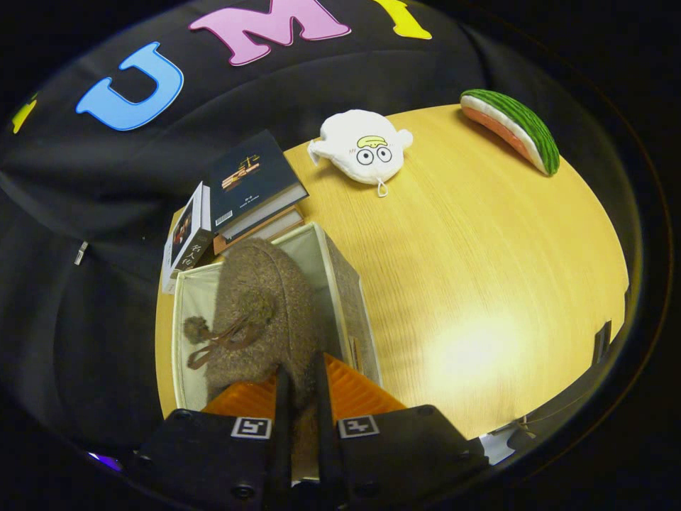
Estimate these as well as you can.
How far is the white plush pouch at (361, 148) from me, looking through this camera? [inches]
14.4

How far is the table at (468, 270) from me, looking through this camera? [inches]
12.5

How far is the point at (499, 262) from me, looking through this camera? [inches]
11.9

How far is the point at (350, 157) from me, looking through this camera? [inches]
14.9

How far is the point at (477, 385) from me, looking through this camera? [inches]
9.2

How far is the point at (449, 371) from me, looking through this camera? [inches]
10.3

